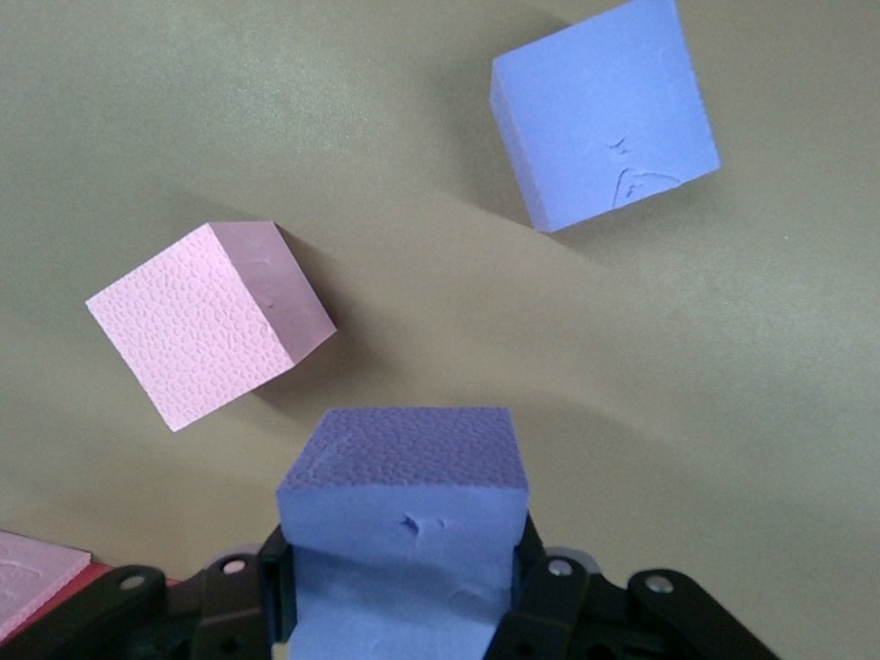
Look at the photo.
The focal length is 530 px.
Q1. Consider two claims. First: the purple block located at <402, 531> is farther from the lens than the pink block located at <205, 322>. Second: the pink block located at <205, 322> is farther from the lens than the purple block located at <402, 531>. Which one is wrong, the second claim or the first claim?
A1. the first claim

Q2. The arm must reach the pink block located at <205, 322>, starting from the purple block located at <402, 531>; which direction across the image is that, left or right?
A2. left

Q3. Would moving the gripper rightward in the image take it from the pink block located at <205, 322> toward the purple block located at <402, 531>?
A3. yes

